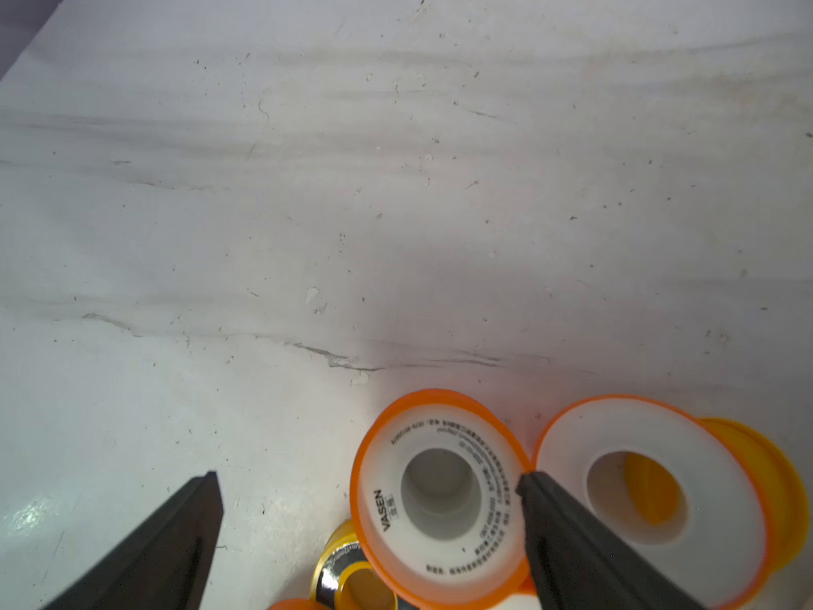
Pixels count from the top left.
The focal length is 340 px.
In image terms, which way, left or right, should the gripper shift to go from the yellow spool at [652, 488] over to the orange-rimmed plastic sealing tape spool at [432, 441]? left
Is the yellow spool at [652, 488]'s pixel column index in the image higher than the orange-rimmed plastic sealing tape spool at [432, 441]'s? yes
